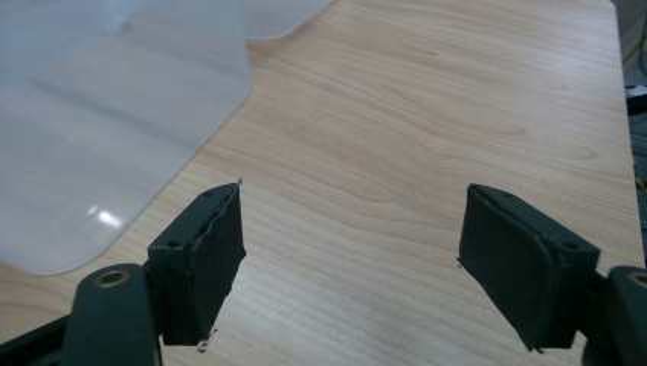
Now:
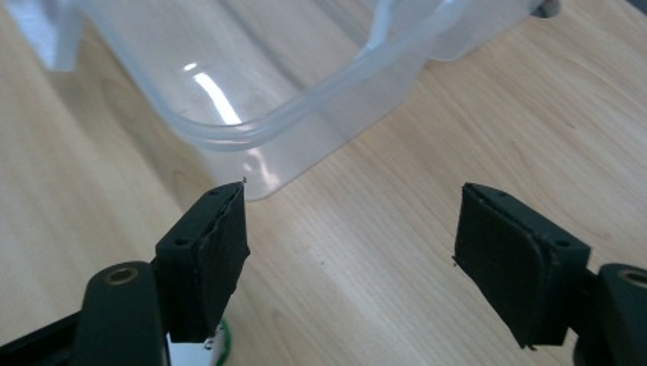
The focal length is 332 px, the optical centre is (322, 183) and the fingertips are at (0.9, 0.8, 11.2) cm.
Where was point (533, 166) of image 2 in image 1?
[416, 98]
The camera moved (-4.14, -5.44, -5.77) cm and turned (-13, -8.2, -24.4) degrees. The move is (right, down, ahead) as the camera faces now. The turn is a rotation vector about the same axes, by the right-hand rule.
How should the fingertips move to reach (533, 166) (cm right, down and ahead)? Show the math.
In image 1: (416, 98)
Lens distortion: small
With the camera's turn undone = (416, 98) rotated by (13, 8.2, 24.4) degrees = (527, 71)
Parallax in y = 71 - 166 = -95 px
Pixels from centre = 71 - 183 = -112 px
Depth = (focal length * move down - pixels from centre * move ahead) / parallax = (332 * (-5.44) - (-112) * (-5.77)) / (-95) = (-1806.08 - 646.24) / (-95) = -2452.32 / (-95) = 25.8 cm
Right of the camera = (x - centre x) * depth / focal length = (533 - 322) * 25.8 / 332 = 16.4 cm
Down from the camera = (y - centre y) * depth / focal length = (166 - 183) * 25.8 / 332 = -1.3 cm
From the fingertips = (right, down, depth) - fingertips = (16.4, -1.3, 25.8) - (0.9, 0.8, 11.2) = (15.5, -2.1, 14.6) cm
If I closed now, would that point be between the fingertips? no
